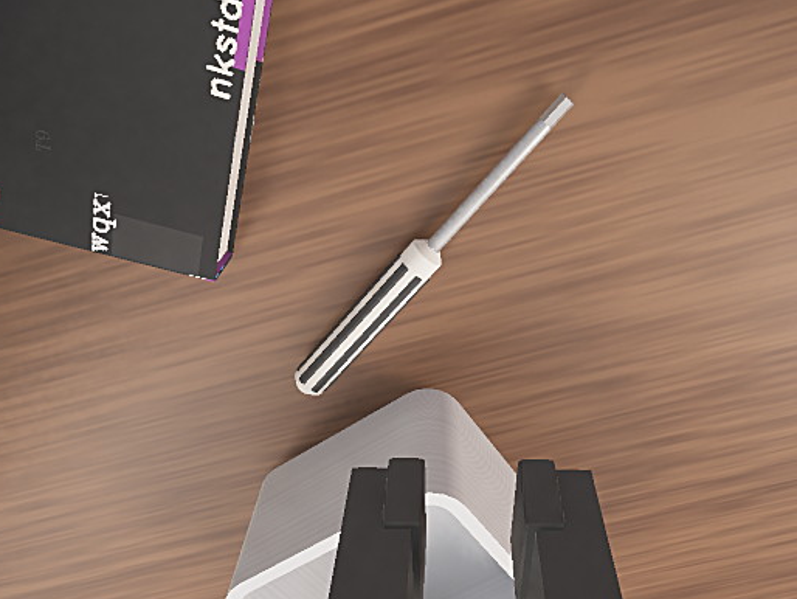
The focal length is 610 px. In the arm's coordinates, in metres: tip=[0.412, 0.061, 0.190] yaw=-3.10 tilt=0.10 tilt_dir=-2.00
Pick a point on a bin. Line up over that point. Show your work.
Bin: pixel (459, 573)
Where the gripper would land: (449, 280)
Error right in the image ≈ 0.007 m
Error up in the image ≈ -0.155 m
Image right, in the arm's axes = (cos(yaw), sin(yaw)) = (cos(-3.10), sin(-3.10)) = (-0.999, -0.042)
Image up, in the arm's axes = (-sin(yaw), cos(yaw)) = (0.042, -0.999)
Move = error right * image right + error up * image up = 0.007 * (-0.999, -0.042) + (-0.155) * (0.042, -0.999) = (-0.014, 0.155) m
New position = tip + move = (0.412, 0.061) + (-0.014, 0.155) = (0.398, 0.216) m
Length of the move = sqrt((-0.014)^2 + 0.155^2) = 0.156 m
Lined up before moving (within 0.02 m)? 0.156 >= 0.02, so no
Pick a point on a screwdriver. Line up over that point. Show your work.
Screwdriver: pixel (410, 272)
Where the gripper would land: (449, 280)
Error right in the image ≈ -0.015 m
Error up in the image ≈ 0.010 m
Image right, in the arm's axes = (cos(yaw), sin(yaw)) = (cos(-3.10), sin(-3.10)) = (-0.999, -0.042)
Image up, in the arm's axes = (-sin(yaw), cos(yaw)) = (0.042, -0.999)
Move = error right * image right + error up * image up = -0.015 * (-0.999, -0.042) + 0.010 * (0.042, -0.999) = (0.015, -0.009) m
New position = tip + move = (0.412, 0.061) + (0.015, -0.009) = (0.427, 0.052) m
Length of the move = sqrt(0.015^2 + (-0.009)^2) = 0.017 m
Lined up before moving (within 0.02 m)? 0.017 < 0.02, so yes
